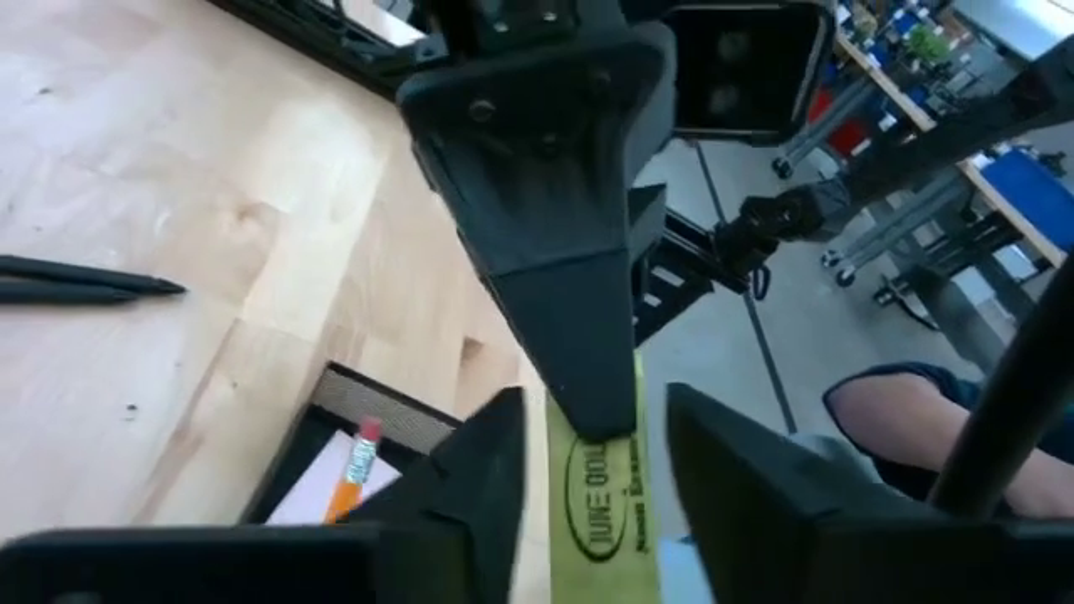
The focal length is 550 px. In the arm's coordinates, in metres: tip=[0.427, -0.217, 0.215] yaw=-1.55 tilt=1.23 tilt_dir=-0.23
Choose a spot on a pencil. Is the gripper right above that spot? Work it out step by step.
Pencil: pixel (354, 470)
Where the gripper would land: (591, 401)
Error right in the image: about -0.022 m
Error up in the image: about 0.017 m, ignoring height (the point only appears below the landing spot because of the viewpoint)
Image right, in the arm's axes = (cos(yaw), sin(yaw)) = (cos(-1.55), sin(-1.55)) = (0.021, -1.000)
Image up, in the arm's axes = (-sin(yaw), cos(yaw)) = (1.000, 0.021)
Move = error right * image right + error up * image up = -0.022 * (0.021, -1.000) + 0.017 * (1.000, 0.021) = (0.017, 0.022) m
Target = tip + move = (0.427, -0.217) + (0.017, 0.022) = (0.444, -0.195) m
Distance to move = sqrt(0.017^2 + 0.022^2) = 0.028 m
Lined up (within 0.02 m)? 0.028 >= 0.02, so no
